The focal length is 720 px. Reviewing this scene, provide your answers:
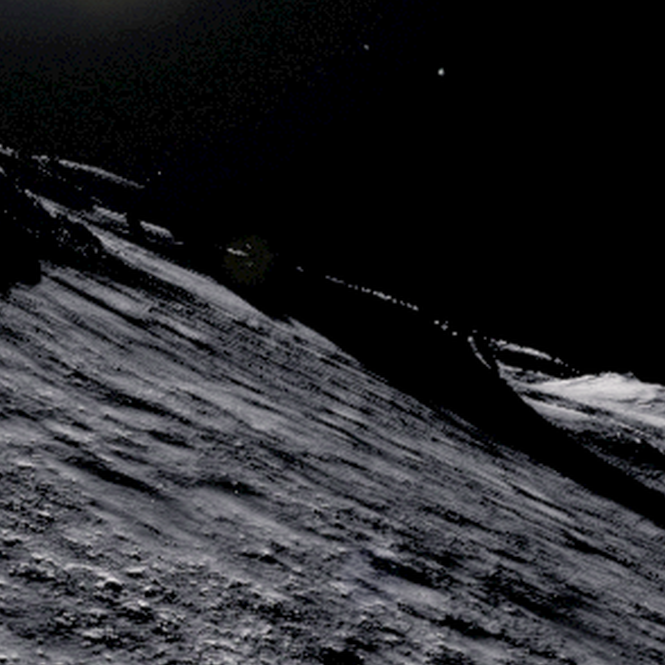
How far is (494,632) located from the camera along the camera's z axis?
7.68 metres

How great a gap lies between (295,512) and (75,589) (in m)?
3.93

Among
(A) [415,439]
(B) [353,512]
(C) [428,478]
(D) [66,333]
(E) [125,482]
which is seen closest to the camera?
(E) [125,482]

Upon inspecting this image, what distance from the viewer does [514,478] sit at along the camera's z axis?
1964 centimetres

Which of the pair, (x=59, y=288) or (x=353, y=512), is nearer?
(x=353, y=512)

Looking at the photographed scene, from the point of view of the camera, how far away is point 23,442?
6688 millimetres

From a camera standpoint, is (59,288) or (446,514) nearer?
(446,514)

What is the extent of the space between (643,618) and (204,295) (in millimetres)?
20030

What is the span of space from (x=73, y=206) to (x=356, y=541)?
38.1 meters

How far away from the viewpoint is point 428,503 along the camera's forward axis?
1204 centimetres

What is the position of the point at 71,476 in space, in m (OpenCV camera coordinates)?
(-2.41, 1.35, 6.45)

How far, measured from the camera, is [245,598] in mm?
5763

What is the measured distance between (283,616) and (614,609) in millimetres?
7324

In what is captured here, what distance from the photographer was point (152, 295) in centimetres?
2043

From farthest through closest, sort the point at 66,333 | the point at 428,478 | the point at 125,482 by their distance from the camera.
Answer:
the point at 428,478
the point at 66,333
the point at 125,482

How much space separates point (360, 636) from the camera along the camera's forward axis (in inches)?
239

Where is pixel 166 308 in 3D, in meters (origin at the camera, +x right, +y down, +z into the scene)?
(-4.45, -0.52, 19.17)

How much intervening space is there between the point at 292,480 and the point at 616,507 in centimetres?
1828

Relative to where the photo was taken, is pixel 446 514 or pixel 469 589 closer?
pixel 469 589

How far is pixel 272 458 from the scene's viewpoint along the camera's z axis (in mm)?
10240

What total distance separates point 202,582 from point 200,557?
1.43 feet

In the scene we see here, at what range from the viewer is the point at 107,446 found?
7.62 meters

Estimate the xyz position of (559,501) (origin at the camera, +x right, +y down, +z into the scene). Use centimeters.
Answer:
(612, 468, 1956)
